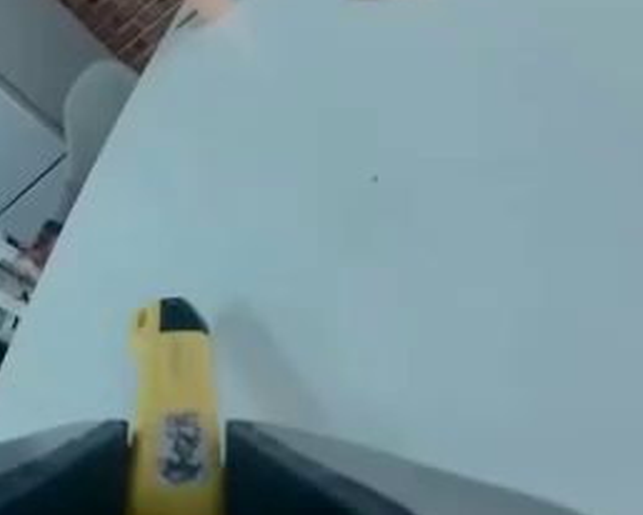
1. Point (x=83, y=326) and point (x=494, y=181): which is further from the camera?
Farther: point (x=83, y=326)
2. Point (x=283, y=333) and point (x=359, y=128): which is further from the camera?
Farther: point (x=359, y=128)
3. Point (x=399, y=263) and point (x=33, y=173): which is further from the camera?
Farther: point (x=33, y=173)
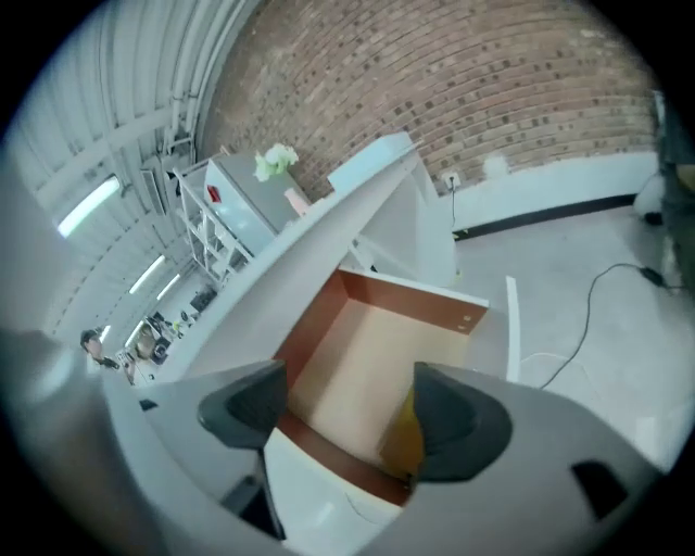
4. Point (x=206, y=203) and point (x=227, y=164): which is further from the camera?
Farther: point (x=206, y=203)
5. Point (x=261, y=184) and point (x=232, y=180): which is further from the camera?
Farther: point (x=261, y=184)
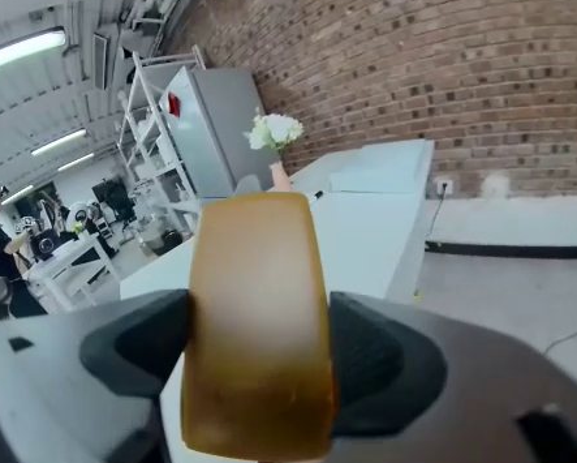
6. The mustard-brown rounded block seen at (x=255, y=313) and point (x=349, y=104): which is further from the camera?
Farther: point (x=349, y=104)
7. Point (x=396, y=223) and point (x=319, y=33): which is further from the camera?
Farther: point (x=319, y=33)
